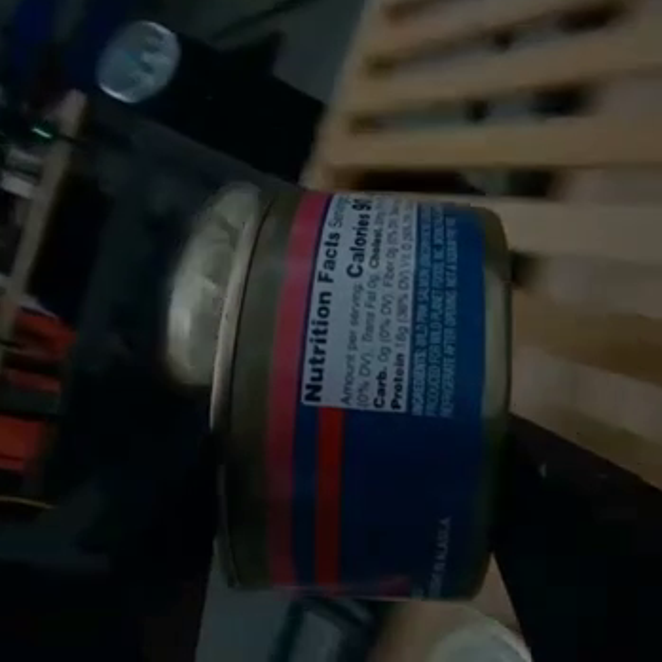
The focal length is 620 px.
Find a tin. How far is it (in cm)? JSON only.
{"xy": [338, 300], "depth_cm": 9.1}
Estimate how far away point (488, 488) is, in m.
0.089
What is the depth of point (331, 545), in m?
0.095
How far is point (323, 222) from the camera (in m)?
0.097
